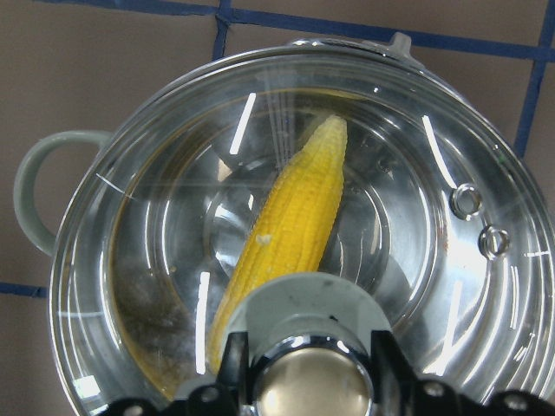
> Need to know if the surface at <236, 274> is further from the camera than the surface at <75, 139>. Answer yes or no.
Yes.
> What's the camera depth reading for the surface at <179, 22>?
About 0.297 meters.
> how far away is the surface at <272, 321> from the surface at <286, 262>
Roughly 0.093 meters.
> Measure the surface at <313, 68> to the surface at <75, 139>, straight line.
It's about 0.122 meters.
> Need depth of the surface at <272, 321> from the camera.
0.147 meters.
